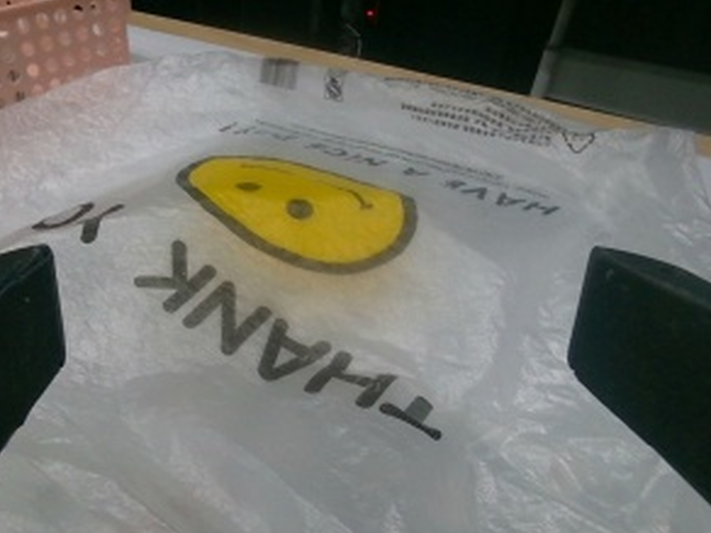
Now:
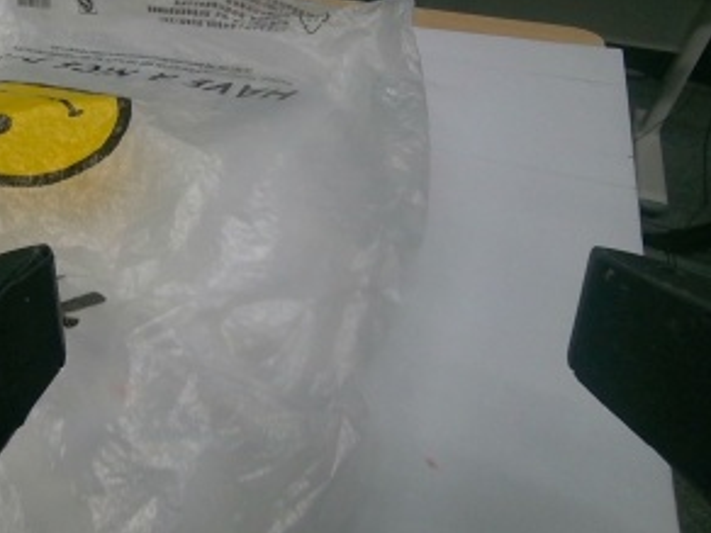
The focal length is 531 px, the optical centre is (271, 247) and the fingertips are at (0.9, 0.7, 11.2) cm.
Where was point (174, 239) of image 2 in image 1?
[485, 352]
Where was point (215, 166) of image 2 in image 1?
[510, 280]
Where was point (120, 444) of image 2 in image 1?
out of view
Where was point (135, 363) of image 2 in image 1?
[473, 481]
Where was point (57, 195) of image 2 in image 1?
[360, 287]
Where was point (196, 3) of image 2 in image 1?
[453, 108]
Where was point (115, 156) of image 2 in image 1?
[408, 255]
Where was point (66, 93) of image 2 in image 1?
[348, 183]
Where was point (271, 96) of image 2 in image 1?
[534, 208]
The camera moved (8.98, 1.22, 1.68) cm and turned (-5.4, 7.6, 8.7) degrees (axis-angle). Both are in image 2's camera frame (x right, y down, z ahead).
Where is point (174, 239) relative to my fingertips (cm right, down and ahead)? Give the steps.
Same point in image 1: (485, 352)
Lens distortion: small
Without the rotation = (485, 352) rotated by (5.4, -7.6, -8.7) degrees = (414, 271)
Shift in x = 414 - 174 = 240 px
Pixels from centre = 414 - 271 = 143 px
Depth = (focal length * move right - pixels from centre * move ahead) / shift = (531 * 8.98 - 143 * 1.68) / 240 = (4768.38 - 240.24) / 240 = 4528.14 / 240 = 18.9 cm
Right of the camera = (x - centre x) * depth / focal length = (174 - 271) * 18.9 / 531 = -3.5 cm
Down from the camera = (y - centre y) * depth / focal length = (239 - 247) * 18.9 / 531 = -0.3 cm
From the fingertips = (right, down, depth) - fingertips = (-3.5, -0.3, 18.9) - (0.9, 0.7, 11.2) = (-4.4, -1.0, 7.7) cm
Would closing now pinch that exact spot? no
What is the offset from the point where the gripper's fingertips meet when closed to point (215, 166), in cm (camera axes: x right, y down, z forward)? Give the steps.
Same point in image 1: (510, 280)
Lens distortion: small
Without the rotation = (510, 280) rotated by (5.4, -7.6, -8.7) degrees = (429, 200)
Shift in x = 429 - 215 = 214 px
Pixels from centre = 429 - 271 = 158 px
Depth = (focal length * move right - pixels from centre * move ahead) / shift = (531 * 8.98 - 158 * 1.68) / 214 = (4768.38 - 265.44) / 214 = 4502.94 / 214 = 21.0 cm
Right of the camera = (x - centre x) * depth / focal length = (215 - 271) * 21.0 / 531 = -2.2 cm
Down from the camera = (y - centre y) * depth / focal length = (166 - 247) * 21.0 / 531 = -3.2 cm
From the fingertips = (right, down, depth) - fingertips = (-2.2, -3.2, 21.0) - (0.9, 0.7, 11.2) = (-3.1, -3.9, 9.8) cm
Would closing now pinch that exact spot? no
